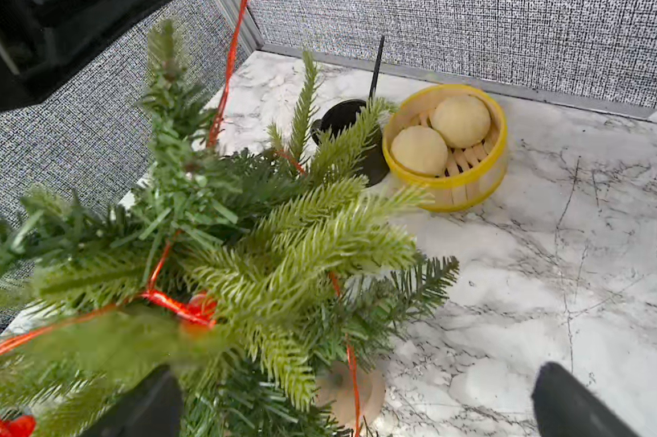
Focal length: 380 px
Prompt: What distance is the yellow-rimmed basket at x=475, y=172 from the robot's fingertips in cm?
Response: 39.6 centimeters

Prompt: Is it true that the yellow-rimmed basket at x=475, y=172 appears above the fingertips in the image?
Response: yes

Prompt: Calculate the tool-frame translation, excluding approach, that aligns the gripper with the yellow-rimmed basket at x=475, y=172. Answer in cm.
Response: 13.9 centimeters to the right, 11.7 centimeters down

